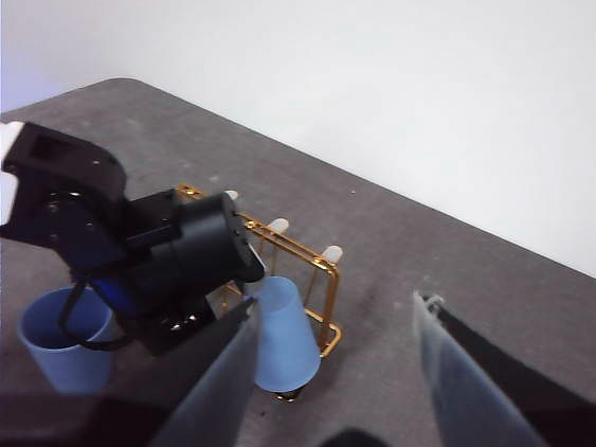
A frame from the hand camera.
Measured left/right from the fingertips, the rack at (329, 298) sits 19 millimetres left.
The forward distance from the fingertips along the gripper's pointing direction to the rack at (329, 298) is 350 millimetres.
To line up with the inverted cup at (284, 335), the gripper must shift left.
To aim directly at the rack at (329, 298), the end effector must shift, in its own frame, down.
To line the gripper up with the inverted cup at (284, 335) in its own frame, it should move 63 millimetres left and 216 millimetres down.
